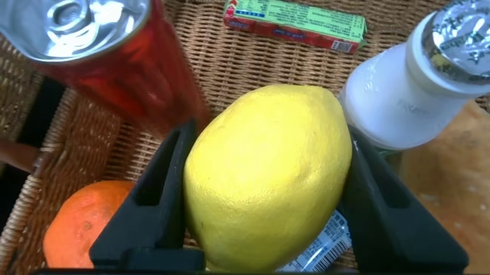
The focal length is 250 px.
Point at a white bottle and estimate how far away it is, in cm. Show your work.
Pixel: (410, 87)
Edge pixels: (401, 44), (453, 116)
Size in pixels = √((453 - 401)² + (116 - 44)²) = 89 px
Real size ≈ 3.7 cm
Distance from the camera = focal length × real size / size in pixels = 250 × 3.7 / 89 = 10.4 cm
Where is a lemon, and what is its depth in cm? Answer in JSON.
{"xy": [268, 163], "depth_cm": 7.9}
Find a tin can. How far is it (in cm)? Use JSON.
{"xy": [101, 43], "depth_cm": 8.3}
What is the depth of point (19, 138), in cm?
24.0
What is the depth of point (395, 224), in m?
0.073
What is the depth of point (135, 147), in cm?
22.8
